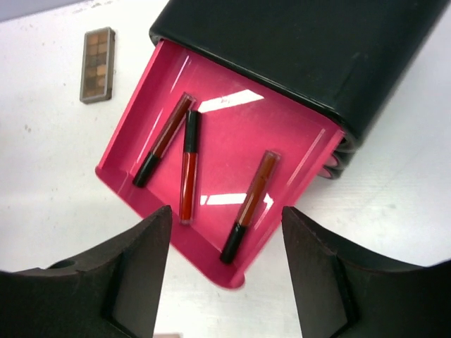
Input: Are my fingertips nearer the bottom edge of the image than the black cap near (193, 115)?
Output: Yes.
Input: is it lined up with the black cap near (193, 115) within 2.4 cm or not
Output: No.
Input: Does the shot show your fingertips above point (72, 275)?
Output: Yes.
